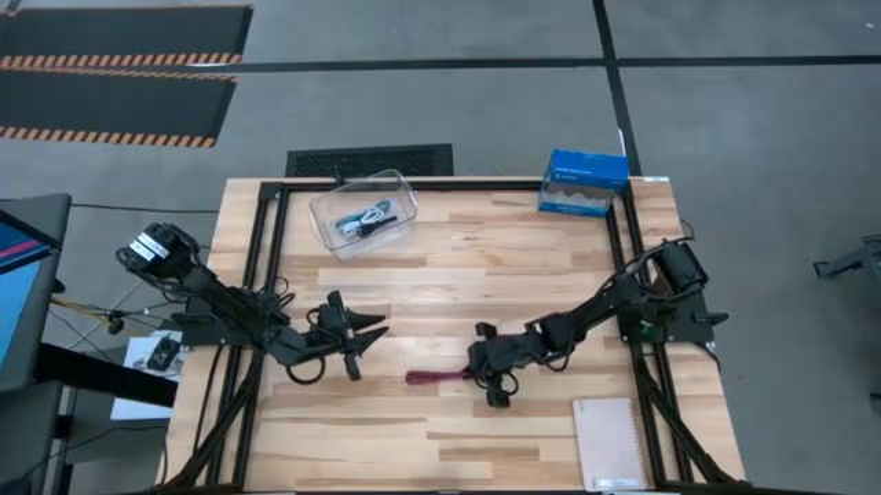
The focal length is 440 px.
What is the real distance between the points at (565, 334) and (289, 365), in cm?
51.5
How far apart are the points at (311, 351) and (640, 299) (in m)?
0.584
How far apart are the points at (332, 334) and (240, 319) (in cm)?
16.2
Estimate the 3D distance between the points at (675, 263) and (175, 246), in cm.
78.2
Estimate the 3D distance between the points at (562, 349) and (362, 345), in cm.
38.5
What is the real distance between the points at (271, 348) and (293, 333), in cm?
4.3
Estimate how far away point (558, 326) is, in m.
0.810
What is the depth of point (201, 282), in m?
0.697
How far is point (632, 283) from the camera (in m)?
0.689
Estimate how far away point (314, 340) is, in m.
0.829
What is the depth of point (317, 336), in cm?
83.5
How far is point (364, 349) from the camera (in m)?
0.870
